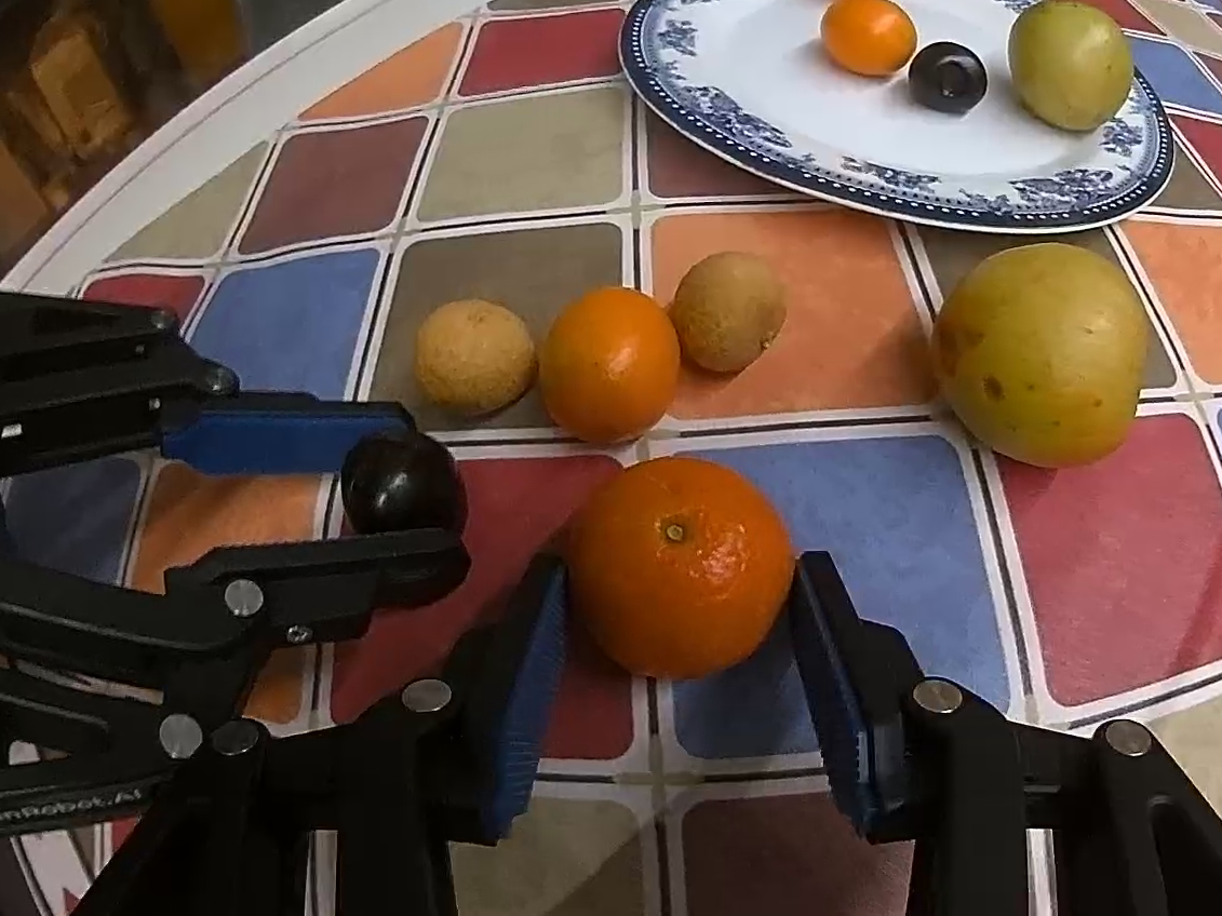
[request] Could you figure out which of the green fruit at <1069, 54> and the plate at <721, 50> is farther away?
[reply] Farther: the plate
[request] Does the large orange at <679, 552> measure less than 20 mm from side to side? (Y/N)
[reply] N
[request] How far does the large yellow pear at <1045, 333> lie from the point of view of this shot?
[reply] Looks like 113 mm.
